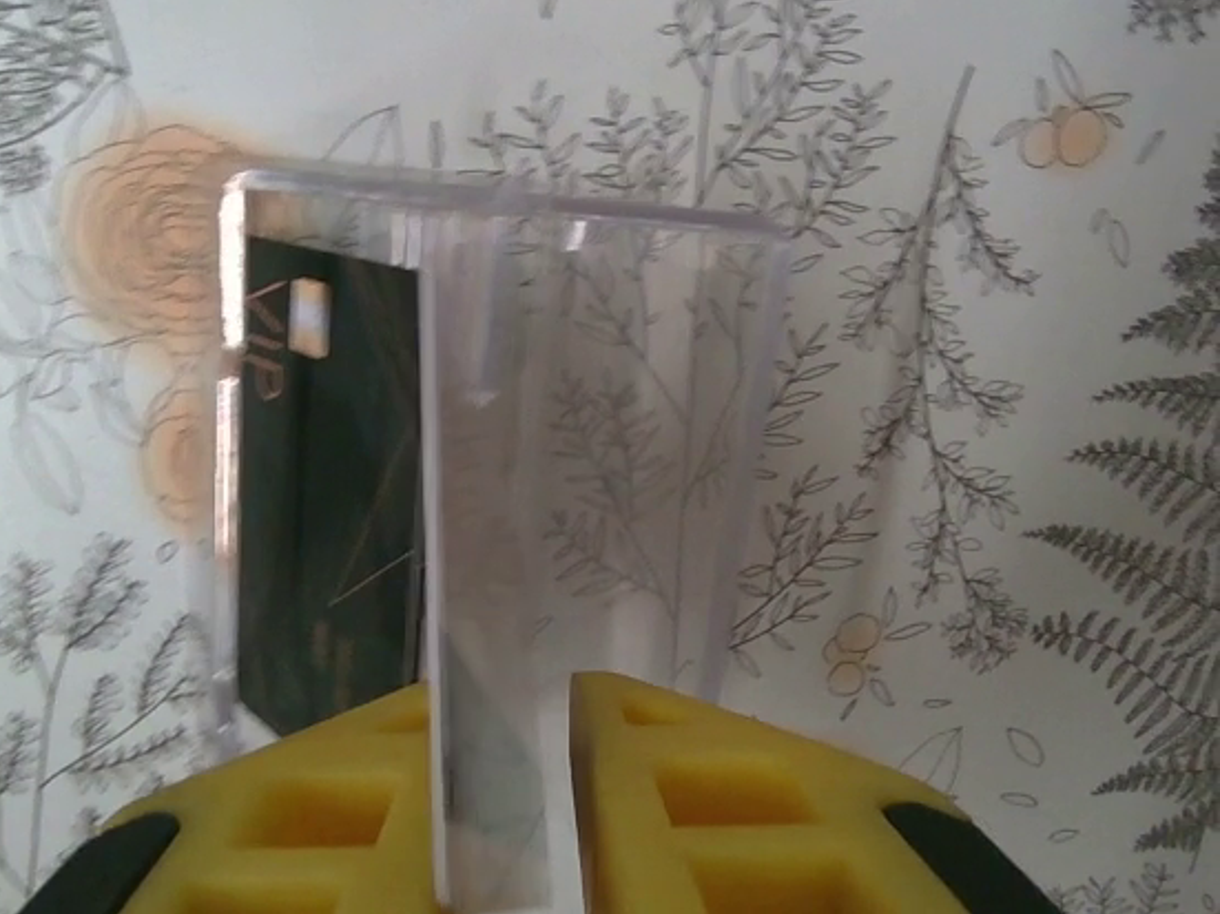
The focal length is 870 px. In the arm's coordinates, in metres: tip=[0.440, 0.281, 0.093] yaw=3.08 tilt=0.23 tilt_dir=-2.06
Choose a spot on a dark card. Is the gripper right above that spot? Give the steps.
Dark card: pixel (324, 518)
Where the gripper would land: (485, 485)
Offset right in the picture ≈ -0.029 m
Offset up in the picture ≈ 0.001 m
Picture right, in the arm's axes = (cos(yaw), sin(yaw)) = (cos(3.08), sin(3.08)) = (-0.998, 0.062)
Picture up, in the arm's axes = (-sin(yaw), cos(yaw)) = (-0.062, -0.998)
Move = offset right × picture right + offset up × picture up = -0.029 × (-0.998, 0.062) + 0.001 × (-0.062, -0.998) = (0.029, -0.003) m
Target = tip + move = (0.440, 0.281) + (0.029, -0.003) = (0.469, 0.278) m
Distance to move = √(0.029² + (-0.003)²) = 0.029 m
Lined up (within 0.02 m)? 0.029 ≥ 0.02, so no
